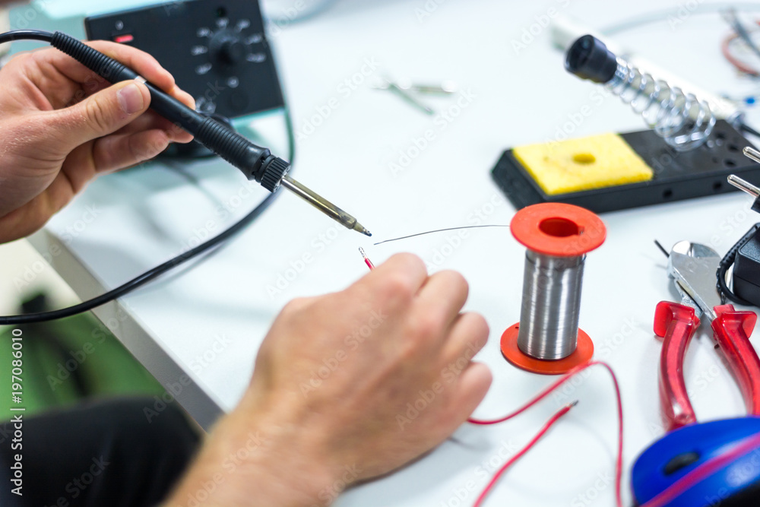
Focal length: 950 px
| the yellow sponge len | 0.077 m. |
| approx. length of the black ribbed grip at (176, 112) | 0.137 m. |
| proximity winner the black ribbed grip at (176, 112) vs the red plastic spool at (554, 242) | The red plastic spool. |
